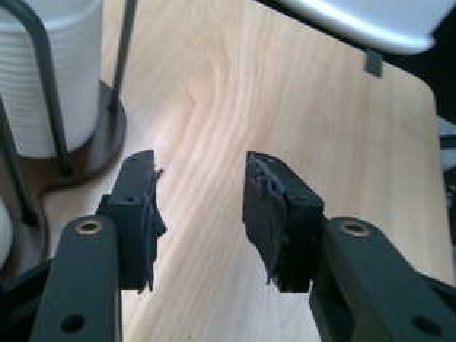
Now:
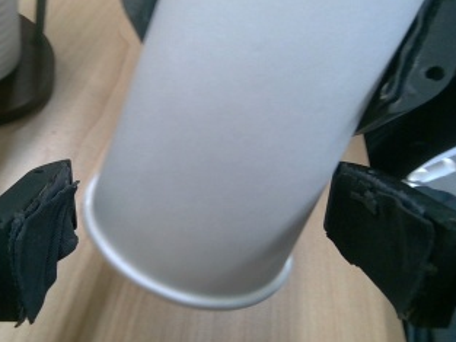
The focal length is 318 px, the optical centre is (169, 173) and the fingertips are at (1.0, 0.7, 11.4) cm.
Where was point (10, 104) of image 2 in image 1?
[86, 168]
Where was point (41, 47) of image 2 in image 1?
[115, 112]
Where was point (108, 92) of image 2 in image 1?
[172, 152]
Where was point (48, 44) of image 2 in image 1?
[122, 107]
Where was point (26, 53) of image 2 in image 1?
[102, 118]
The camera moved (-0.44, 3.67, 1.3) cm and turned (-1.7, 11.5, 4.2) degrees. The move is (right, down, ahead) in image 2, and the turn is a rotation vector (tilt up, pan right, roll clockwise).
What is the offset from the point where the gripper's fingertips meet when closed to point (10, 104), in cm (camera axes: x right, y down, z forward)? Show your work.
Same point in image 1: (86, 168)
Lens distortion: small
Corrected for the turn = (86, 168) rotated by (1.7, -11.5, -4.2) degrees = (12, 167)
Shift in y = 167 - 104 = 63 px
Pixels from centre = 167 - 173 = -6 px
Depth = (focal length × move down - pixels from centre × move ahead) / shift = (318 × 3.67 - (-6) × 1.3) / 63 = (1167.06 - (-7.8)) / 63 = 1174.86 / 63 = 18.6 cm
Right of the camera = (x - centre x) × depth / focal length = (10 - 169) × 18.6 / 318 = -9.3 cm
Down from the camera = (y - centre y) × depth / focal length = (104 - 173) × 18.6 / 318 = -4.0 cm
Offset = (right, down, depth) - fingertips = (-9.3, -4.0, 18.6) - (1.0, 0.7, 11.4) = (-10.3, -4.7, 7.2) cm
Is that point where the fingertips would close? no
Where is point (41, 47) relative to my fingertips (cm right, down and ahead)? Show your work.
Same point in image 1: (115, 112)
Lens distortion: small
Corrected for the turn = (115, 112) rotated by (1.7, -11.5, -4.2) degrees = (40, 105)
Shift in y = 105 - 47 = 58 px
Pixels from centre = 105 - 173 = -68 px
Depth = (focal length × move down - pixels from centre × move ahead) / shift = (318 × 3.67 - (-68) × 1.3) / 58 = (1167.06 - (-88.4)) / 58 = 1255.46 / 58 = 21.6 cm
Right of the camera = (x - centre x) × depth / focal length = (41 - 169) × 21.6 / 318 = -8.7 cm
Down from the camera = (y - centre y) × depth / focal length = (47 - 173) × 21.6 / 318 = -8.6 cm
Offset = (right, down, depth) - fingertips = (-8.7, -8.6, 21.6) - (1.0, 0.7, 11.4) = (-9.7, -9.3, 10.2) cm
Is that point where the fingertips would close? no
